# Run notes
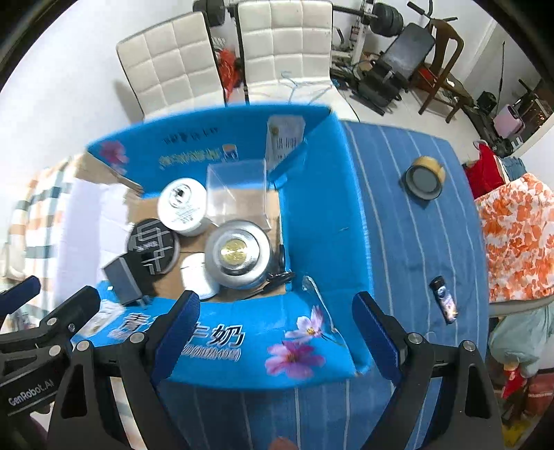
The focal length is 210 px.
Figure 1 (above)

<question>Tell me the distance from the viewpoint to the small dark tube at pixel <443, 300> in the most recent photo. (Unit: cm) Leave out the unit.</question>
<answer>23.7</answer>
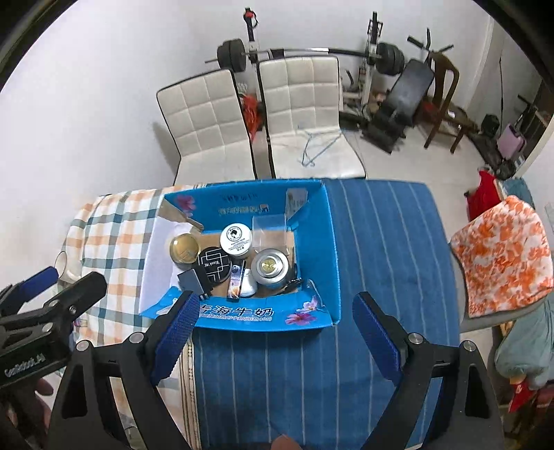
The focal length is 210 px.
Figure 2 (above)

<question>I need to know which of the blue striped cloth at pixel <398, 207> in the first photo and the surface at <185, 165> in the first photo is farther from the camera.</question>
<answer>blue striped cloth at pixel <398, 207> in the first photo</answer>
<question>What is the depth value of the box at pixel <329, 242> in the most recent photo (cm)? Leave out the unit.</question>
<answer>33.5</answer>
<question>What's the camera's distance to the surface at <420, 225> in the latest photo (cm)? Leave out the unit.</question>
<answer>44.8</answer>
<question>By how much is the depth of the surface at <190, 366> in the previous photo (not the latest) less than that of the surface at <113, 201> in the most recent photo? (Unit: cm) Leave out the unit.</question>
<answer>40.9</answer>
